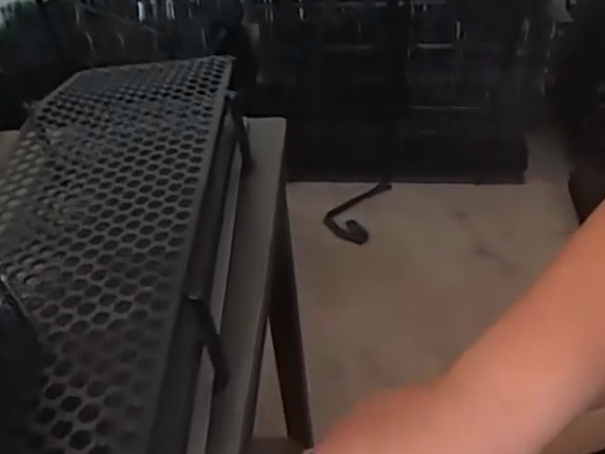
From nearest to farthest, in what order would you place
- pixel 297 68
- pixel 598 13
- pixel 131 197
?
pixel 131 197 → pixel 598 13 → pixel 297 68

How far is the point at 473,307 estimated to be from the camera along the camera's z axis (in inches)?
44.52

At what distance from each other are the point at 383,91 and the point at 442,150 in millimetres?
174

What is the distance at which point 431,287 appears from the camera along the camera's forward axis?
44.87 inches

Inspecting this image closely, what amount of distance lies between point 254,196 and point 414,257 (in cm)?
73.7

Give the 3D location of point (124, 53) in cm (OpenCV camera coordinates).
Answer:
(-35.8, -35.0, 122.8)

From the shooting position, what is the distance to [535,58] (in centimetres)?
114.9

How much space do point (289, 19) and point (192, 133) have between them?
0.781 metres

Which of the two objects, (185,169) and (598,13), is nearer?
(185,169)

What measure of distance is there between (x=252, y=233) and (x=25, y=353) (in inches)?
8.09

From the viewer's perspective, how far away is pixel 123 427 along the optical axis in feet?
0.776

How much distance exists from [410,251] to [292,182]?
330 mm

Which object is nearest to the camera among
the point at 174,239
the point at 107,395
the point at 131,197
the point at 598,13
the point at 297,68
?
the point at 107,395

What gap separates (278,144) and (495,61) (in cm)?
73.9

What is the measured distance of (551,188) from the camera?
128.3 cm

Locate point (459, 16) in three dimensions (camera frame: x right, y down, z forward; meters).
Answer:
(0.280, -0.377, 1.092)

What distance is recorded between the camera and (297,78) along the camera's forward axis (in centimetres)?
122.8

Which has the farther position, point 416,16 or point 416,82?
point 416,82

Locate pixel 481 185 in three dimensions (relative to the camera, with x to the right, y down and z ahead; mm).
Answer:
(378, -87, 1293)

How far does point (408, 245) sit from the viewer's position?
3.942 ft

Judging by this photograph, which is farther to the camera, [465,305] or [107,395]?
[465,305]

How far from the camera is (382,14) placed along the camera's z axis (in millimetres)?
1109

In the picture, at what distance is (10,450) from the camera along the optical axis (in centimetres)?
23.2
